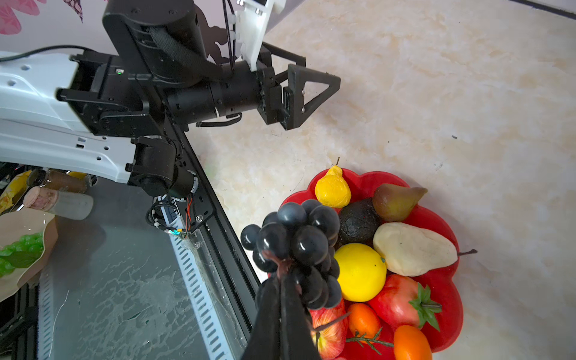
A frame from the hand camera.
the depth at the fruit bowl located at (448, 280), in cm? 24.6 centimetres
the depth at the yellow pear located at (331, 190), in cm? 30.4 centimetres
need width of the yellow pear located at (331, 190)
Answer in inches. 2.0 inches
